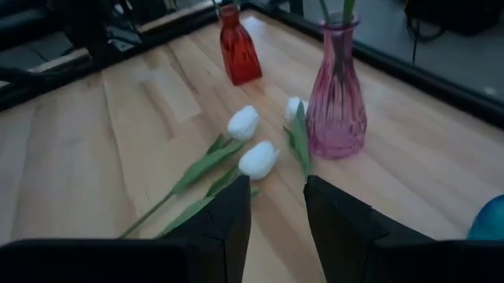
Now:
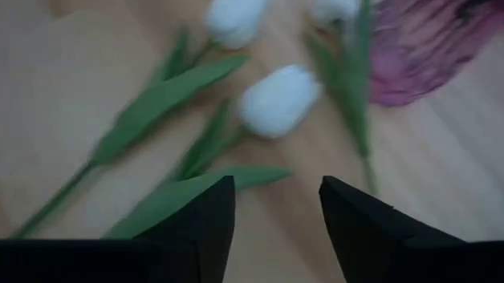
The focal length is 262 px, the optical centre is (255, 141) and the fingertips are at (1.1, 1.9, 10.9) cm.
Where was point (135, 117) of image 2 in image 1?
[193, 171]
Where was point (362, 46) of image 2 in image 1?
[300, 125]
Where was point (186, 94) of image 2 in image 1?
[217, 159]
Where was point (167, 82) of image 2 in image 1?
[208, 155]
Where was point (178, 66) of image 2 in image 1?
[214, 149]
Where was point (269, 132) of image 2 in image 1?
[254, 175]
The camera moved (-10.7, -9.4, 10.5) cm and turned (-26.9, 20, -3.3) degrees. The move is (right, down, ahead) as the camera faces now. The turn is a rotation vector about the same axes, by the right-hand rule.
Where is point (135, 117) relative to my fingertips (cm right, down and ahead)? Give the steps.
Match in image 1: (193, 171)
Lens distortion: small
With the camera's turn undone = (193, 171) rotated by (26.9, -20, 3.3) degrees = (74, 28)
Disparity in y = 28 - 117 = -89 px
Pixels from centre = 28 - 141 = -113 px
Depth = (focal length * move down - pixels from centre * move ahead) / disparity = (262 * (-9.4) - (-113) * 10.5) / (-89) = (-2462.8 - (-1186.5)) / (-89) = -1276.3 / (-89) = 14.3 cm
Right of the camera = (x - centre x) * depth / focal length = (135 - 255) * 14.3 / 262 = -6.5 cm
Down from the camera = (y - centre y) * depth / focal length = (117 - 141) * 14.3 / 262 = -1.3 cm
Offset = (right, down, depth) - fingertips = (-6.5, -1.3, 14.3) - (1.1, 1.9, 10.9) = (-7.6, -3.2, 3.4) cm
Would the fingertips close on that exact spot? no
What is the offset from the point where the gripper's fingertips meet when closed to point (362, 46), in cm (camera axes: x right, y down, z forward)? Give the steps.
Match in image 1: (300, 125)
Lens distortion: small
With the camera's turn undone = (300, 125) rotated by (26.9, -20, 3.3) degrees = (211, -14)
Disparity in x = 211 - 362 = -151 px
Pixels from centre = 211 - 255 = -44 px
Depth = (focal length * move right - pixels from centre * move ahead) / disparity = (262 * (-10.7) - (-44) * 10.5) / (-151) = (-2803.4 - (-462)) / (-151) = -2341.4 / (-151) = 15.5 cm
Right of the camera = (x - centre x) * depth / focal length = (362 - 255) * 15.5 / 262 = 6.3 cm
Down from the camera = (y - centre y) * depth / focal length = (46 - 141) * 15.5 / 262 = -5.6 cm
Offset = (right, down, depth) - fingertips = (6.3, -5.6, 15.5) - (1.1, 1.9, 10.9) = (5.2, -7.5, 4.6) cm
Would the fingertips close on that exact spot? no
